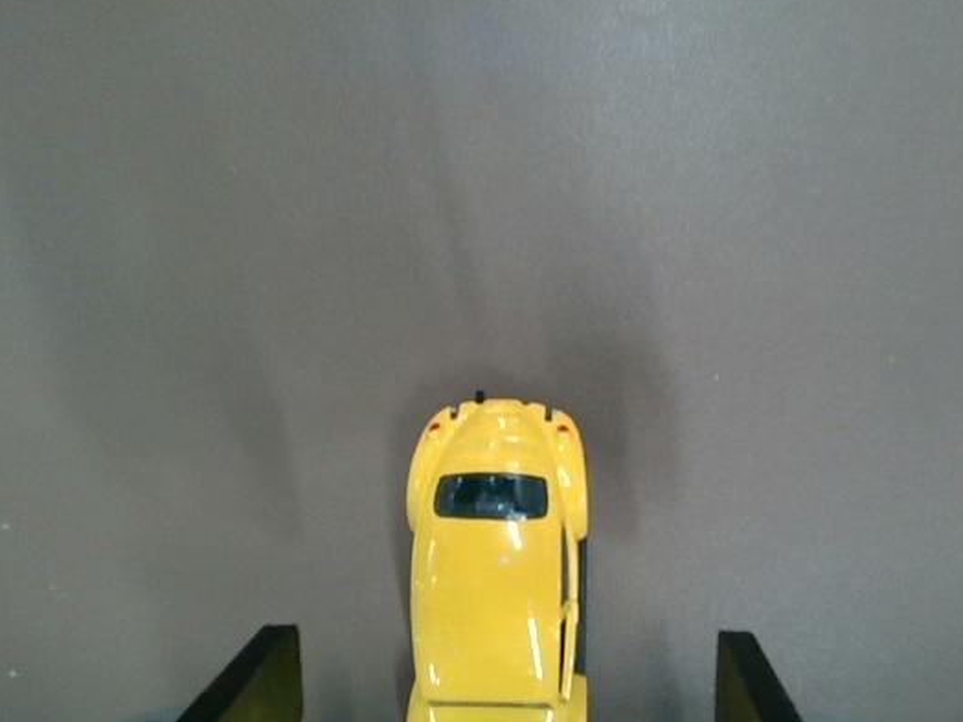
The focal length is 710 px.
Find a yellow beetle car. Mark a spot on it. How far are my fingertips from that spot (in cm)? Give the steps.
Where the fingertips would meet: at (514, 645), depth ~ 16.4 cm
Yellow beetle car: at (497, 498), depth ~ 17.0 cm
Ahead = object depth - fingertip depth = 17.0 - 16.4 = 0.6 cm
Right of the fingertips ~ -0.5 cm
Down from the fingertips ~ -3.3 cm
Straight-line distance = sqrt(ahead**2 + right**2 + down**2) = sqrt(0.6**2 + (-0.5)**2 + (-3.3)**2) = 3.4 cm
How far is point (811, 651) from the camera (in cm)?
19.7
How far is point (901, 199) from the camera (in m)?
0.189
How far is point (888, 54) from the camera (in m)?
0.186
